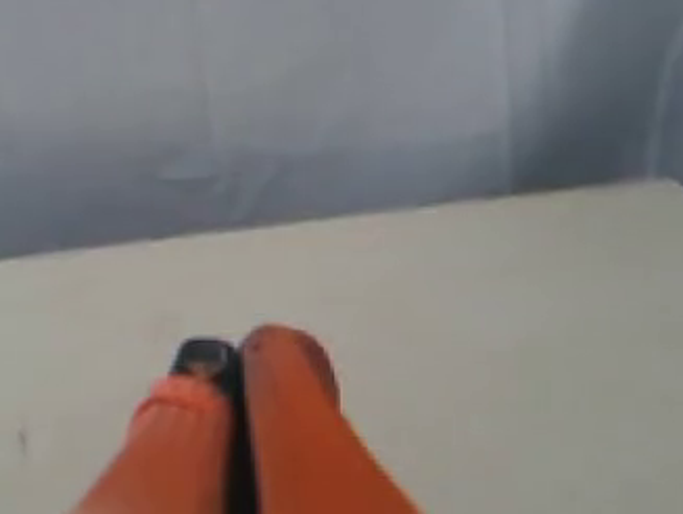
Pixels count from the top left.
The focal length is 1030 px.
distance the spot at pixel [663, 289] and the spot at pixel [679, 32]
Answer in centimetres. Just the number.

23.0

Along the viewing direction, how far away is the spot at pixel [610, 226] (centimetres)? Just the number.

69.4

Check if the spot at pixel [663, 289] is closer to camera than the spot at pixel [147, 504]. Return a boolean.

False

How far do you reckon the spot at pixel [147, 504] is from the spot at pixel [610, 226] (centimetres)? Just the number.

64.2

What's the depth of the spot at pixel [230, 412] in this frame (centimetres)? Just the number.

9.8

